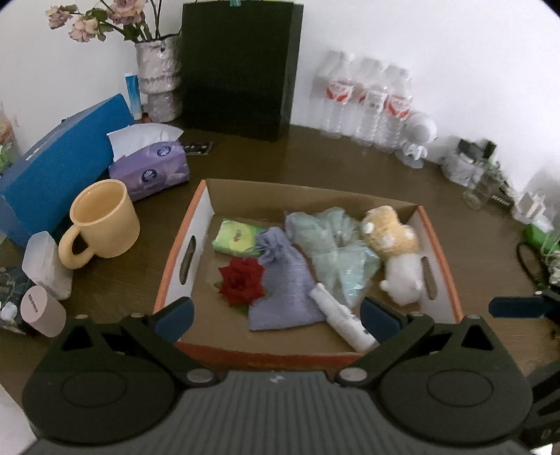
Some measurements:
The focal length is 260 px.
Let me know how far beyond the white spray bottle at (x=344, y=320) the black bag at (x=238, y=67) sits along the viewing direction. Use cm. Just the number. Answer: 18.2
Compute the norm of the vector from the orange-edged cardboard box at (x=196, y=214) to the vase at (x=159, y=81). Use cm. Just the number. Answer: 45.6
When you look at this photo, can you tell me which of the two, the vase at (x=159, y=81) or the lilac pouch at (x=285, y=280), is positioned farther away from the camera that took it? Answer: vase
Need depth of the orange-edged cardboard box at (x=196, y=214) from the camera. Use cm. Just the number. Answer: 32.4
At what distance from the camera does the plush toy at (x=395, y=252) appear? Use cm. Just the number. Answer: 32.8
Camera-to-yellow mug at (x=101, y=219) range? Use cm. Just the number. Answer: 28.5
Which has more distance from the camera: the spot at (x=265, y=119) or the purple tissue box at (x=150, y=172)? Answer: spot at (x=265, y=119)
